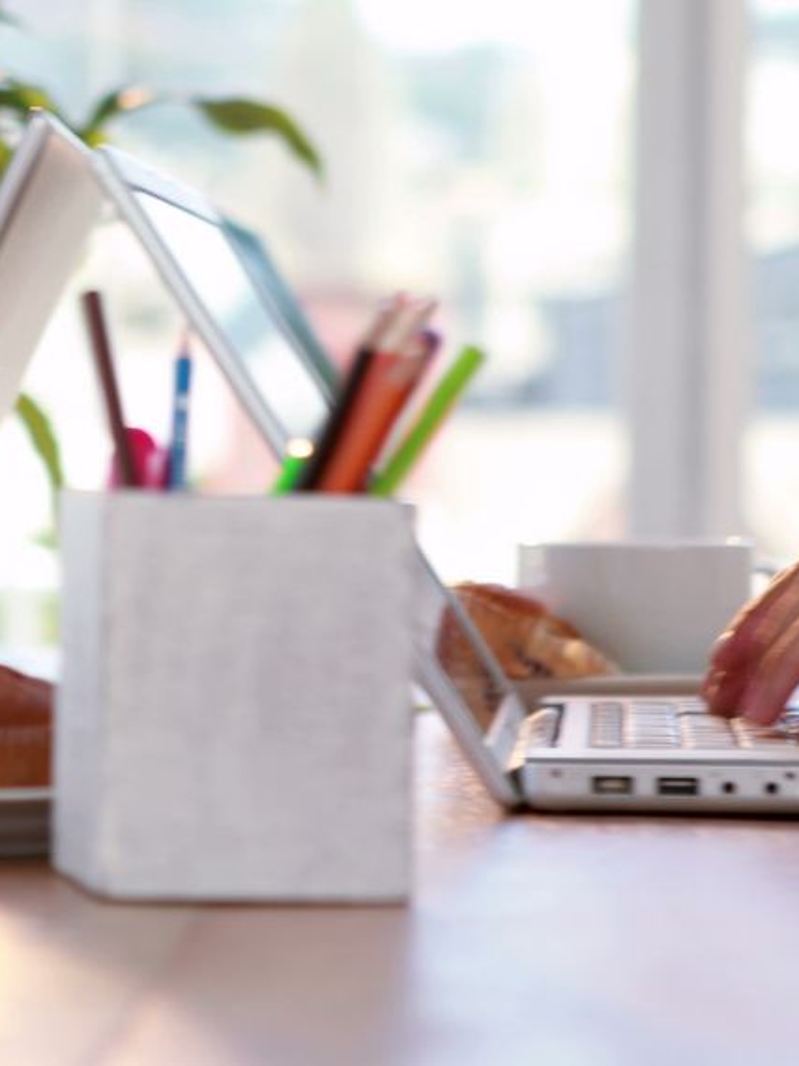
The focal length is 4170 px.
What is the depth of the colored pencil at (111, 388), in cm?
103.4
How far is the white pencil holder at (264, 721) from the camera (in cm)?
100.5
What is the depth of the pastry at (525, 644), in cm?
153.4
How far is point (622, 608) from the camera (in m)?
1.609
